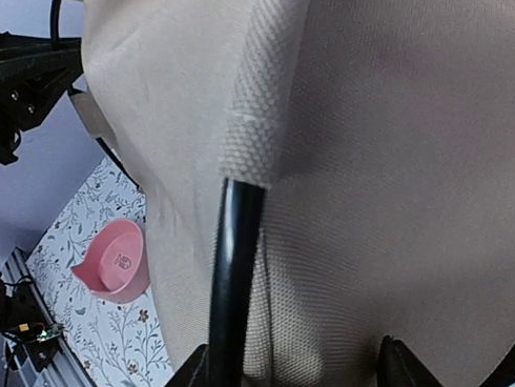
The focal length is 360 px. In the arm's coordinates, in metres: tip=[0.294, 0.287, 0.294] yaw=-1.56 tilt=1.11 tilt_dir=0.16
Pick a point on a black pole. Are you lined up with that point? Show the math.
Black pole: at (243, 199)
Spot straight below the gripper: (299, 360)
Offset right in the picture: about 0.010 m (measured in the arm's xy plane; from this camera angle, the point appears left of the landing spot)
Offset up in the picture: about 0.016 m
Picture right, in the arm's axes = (cos(yaw), sin(yaw)) = (cos(-1.56), sin(-1.56)) = (0.011, -1.000)
Picture up, in the arm's axes = (-sin(yaw), cos(yaw)) = (1.000, 0.011)
Move = offset right * picture right + offset up * picture up = 0.010 * (0.011, -1.000) + 0.016 * (1.000, 0.011) = (0.016, -0.010) m
New position = tip + move = (0.294, 0.287) + (0.016, -0.010) = (0.310, 0.277) m
Length of the move = sqrt(0.016^2 + (-0.010)^2) = 0.019 m
Lined up (within 0.02 m)? 0.019 < 0.02, so yes
